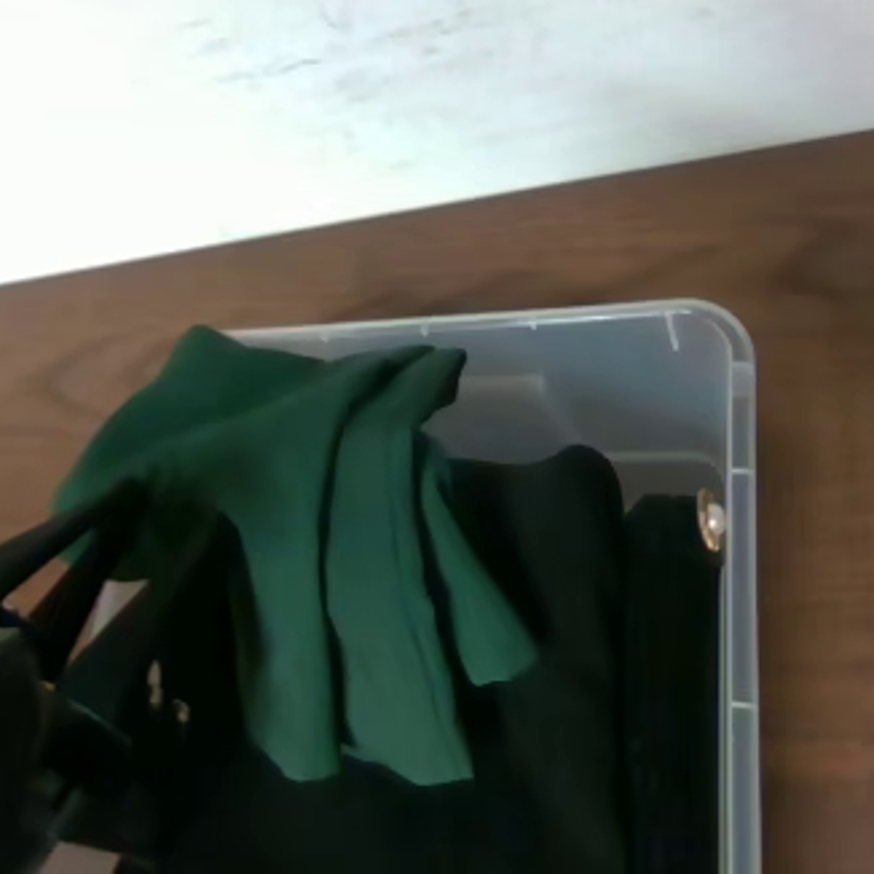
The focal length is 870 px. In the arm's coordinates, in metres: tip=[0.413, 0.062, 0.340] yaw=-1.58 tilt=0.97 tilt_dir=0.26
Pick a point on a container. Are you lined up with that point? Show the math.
Container: at (738, 526)
Spot straight below the gripper: (719, 801)
Error right in the image ≈ 0.019 m
Error up in the image ≈ 0.087 m
Image right, in the arm's axes = (cos(yaw), sin(yaw)) = (cos(-1.58), sin(-1.58)) = (-0.009, -1.000)
Image up, in the arm's axes = (-sin(yaw), cos(yaw)) = (1.000, -0.009)
Move = error right × image right + error up × image up = 0.019 × (-0.009, -1.000) + 0.087 × (1.000, -0.009) = (0.087, -0.020) m
New position = tip + move = (0.413, 0.062) + (0.087, -0.020) = (0.500, 0.042) m
Distance to move = √(0.087² + (-0.020)²) = 0.089 m
Lined up (within 0.02 m)? 0.089 ≥ 0.02, so no
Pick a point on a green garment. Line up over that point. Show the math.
Green garment: at (341, 553)
Spot straight below the gripper: (719, 801)
Error right in the image ≈ -0.113 m
Error up in the image ≈ 0.077 m
Image right, in the arm's axes = (cos(yaw), sin(yaw)) = (cos(-1.58), sin(-1.58)) = (-0.009, -1.000)
Image up, in the arm's axes = (-sin(yaw), cos(yaw)) = (1.000, -0.009)
Move = error right × image right + error up × image up = -0.113 × (-0.009, -1.000) + 0.077 × (1.000, -0.009) = (0.078, 0.112) m
New position = tip + move = (0.413, 0.062) + (0.078, 0.112) = (0.491, 0.174) m
Distance to move = √(0.078² + 0.112²) = 0.136 m
Already lined up (within 0.02 m)? 0.136 ≥ 0.02, so no
